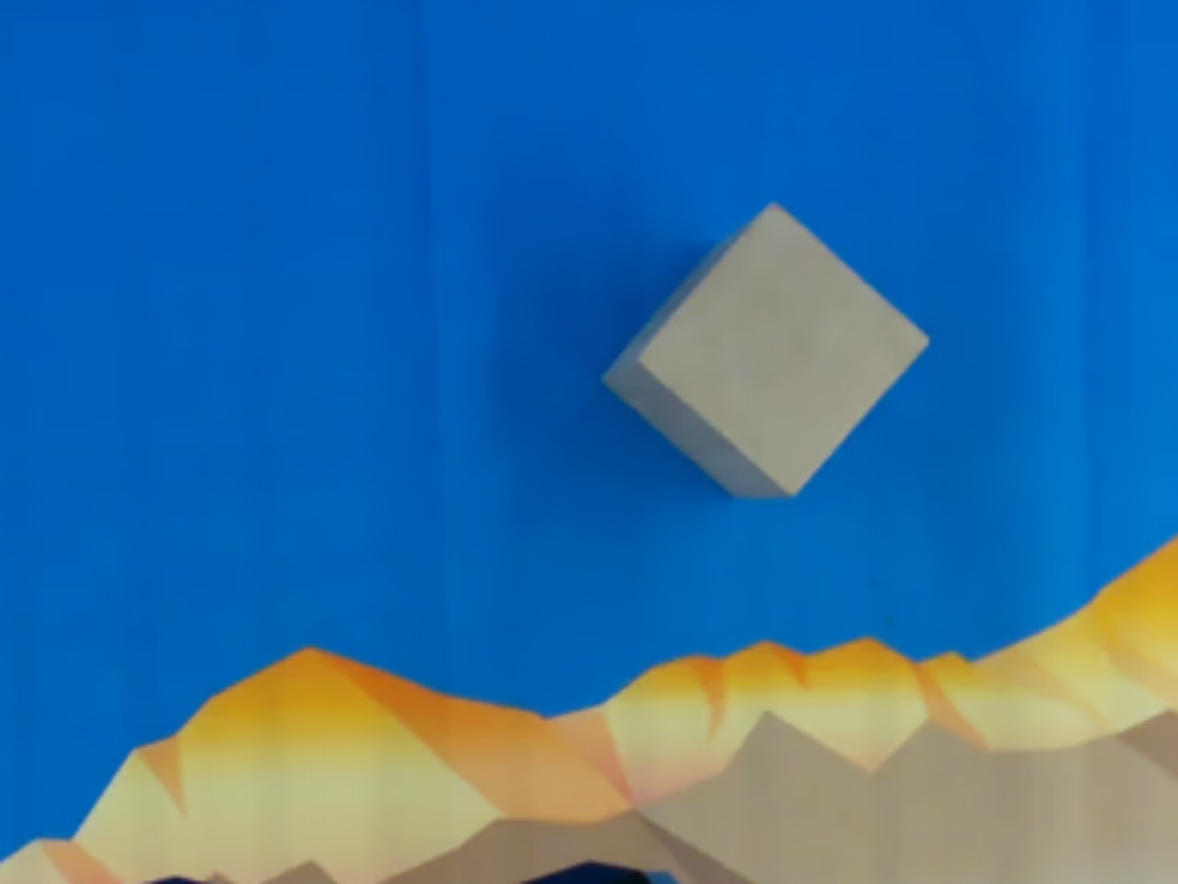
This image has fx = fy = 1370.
(1) Width across the block, please. [centimetres]
Solution: 6.2 cm
(2) What's the range from the camera to the block, in centimetres?
Solution: 38.6 cm
